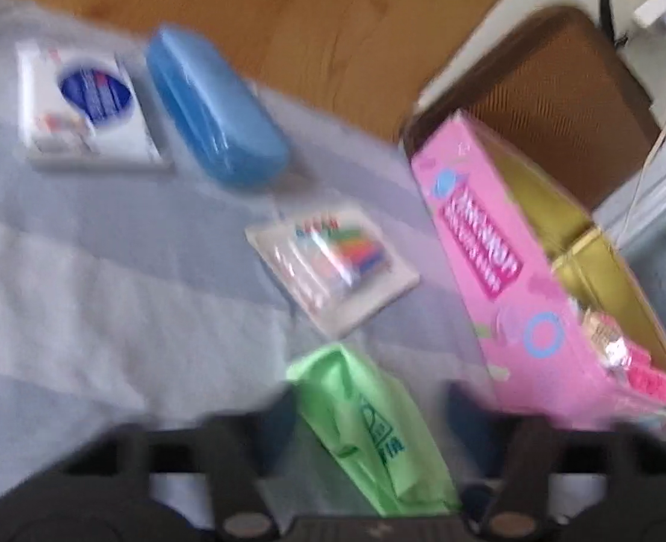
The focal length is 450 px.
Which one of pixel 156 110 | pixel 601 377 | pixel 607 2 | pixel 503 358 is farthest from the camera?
pixel 607 2

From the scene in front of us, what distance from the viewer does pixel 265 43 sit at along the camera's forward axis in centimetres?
38.6

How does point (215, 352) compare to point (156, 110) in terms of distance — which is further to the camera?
point (156, 110)

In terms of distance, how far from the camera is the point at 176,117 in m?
0.238

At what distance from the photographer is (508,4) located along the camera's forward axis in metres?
0.388

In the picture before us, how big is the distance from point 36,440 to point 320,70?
411 millimetres

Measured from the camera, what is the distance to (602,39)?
40.7 centimetres

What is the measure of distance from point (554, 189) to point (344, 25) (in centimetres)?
31.4

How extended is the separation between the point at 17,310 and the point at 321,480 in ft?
0.411

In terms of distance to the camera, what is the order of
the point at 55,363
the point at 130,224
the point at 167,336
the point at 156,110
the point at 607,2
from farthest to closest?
the point at 607,2 > the point at 156,110 > the point at 130,224 > the point at 167,336 > the point at 55,363

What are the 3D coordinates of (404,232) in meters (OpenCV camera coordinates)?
(0.053, -0.029, 0.331)

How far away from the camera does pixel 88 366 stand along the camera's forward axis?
0.134 m

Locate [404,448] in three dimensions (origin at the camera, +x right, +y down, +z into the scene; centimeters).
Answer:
(2.3, 5.9, 14.1)

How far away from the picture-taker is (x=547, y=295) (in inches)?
9.97

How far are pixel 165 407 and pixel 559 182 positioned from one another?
1.992 ft

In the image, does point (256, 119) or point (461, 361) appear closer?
point (256, 119)

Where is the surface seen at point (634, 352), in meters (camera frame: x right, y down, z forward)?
(0.308, 0.084, 0.382)

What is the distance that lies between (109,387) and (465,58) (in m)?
0.460

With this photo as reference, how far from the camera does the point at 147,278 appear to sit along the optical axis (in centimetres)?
17.2

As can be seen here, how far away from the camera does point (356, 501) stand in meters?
0.155

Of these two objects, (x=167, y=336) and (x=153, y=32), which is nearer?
(x=167, y=336)

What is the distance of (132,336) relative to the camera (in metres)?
0.152

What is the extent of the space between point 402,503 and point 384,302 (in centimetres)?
13.4
